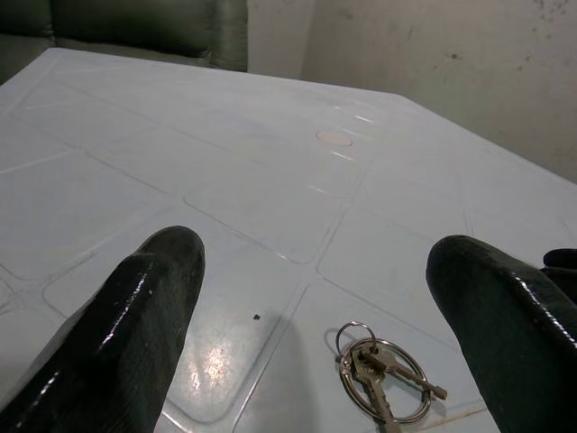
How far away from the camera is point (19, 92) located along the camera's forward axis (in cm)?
40.6

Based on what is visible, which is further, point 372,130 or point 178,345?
point 372,130

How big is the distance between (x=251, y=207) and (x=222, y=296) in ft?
0.33

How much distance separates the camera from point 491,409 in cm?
7.7

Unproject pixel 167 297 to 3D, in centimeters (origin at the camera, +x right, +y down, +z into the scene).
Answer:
(-2.6, 1.7, 7.5)

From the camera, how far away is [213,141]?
398mm

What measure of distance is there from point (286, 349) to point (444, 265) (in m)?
0.10

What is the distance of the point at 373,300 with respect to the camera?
8.63 inches

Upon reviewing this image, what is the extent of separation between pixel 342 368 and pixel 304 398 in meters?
0.03

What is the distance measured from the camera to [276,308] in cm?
19.8

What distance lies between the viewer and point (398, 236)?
0.29 meters

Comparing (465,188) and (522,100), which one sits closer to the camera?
(465,188)

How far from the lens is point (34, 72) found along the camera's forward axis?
1.609 ft

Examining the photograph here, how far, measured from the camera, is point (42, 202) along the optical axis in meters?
0.24

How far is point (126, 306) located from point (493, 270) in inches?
2.86

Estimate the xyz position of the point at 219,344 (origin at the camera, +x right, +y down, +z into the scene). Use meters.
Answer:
(-0.035, 0.060, 0.170)

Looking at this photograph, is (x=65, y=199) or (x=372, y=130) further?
(x=372, y=130)

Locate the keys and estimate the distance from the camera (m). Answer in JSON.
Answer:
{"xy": [380, 374], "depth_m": 0.173}
